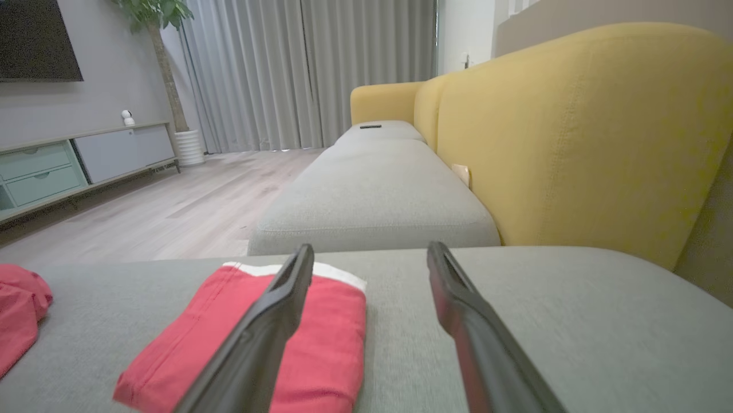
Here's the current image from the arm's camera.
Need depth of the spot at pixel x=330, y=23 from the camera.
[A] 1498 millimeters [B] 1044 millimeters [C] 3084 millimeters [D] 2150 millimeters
[C] 3084 millimeters

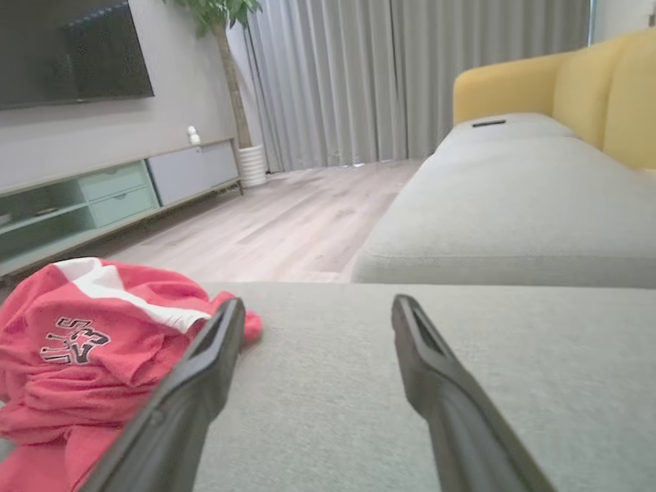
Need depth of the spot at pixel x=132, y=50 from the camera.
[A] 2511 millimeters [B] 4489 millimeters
[A] 2511 millimeters

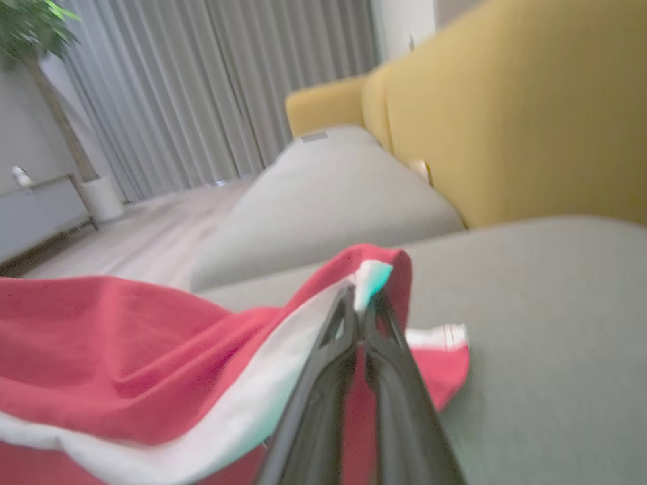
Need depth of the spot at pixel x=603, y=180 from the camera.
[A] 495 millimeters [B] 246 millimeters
[A] 495 millimeters

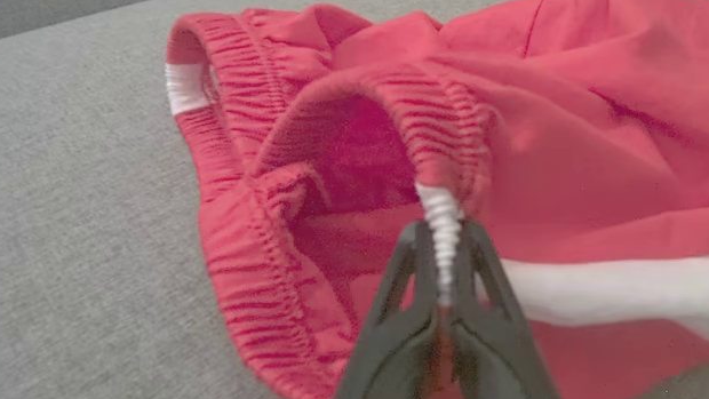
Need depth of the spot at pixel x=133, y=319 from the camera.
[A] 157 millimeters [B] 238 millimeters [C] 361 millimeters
[A] 157 millimeters

